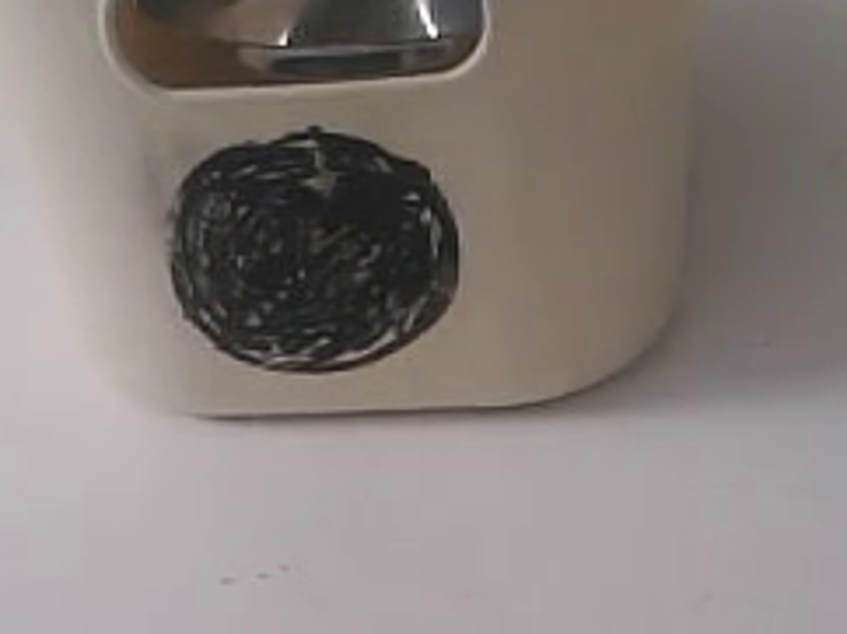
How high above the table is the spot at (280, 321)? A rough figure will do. About 0.03 m.
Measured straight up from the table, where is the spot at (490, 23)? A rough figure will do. About 0.10 m.
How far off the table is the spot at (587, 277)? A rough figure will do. About 0.04 m.
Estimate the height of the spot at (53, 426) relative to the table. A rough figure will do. About 0.00 m.
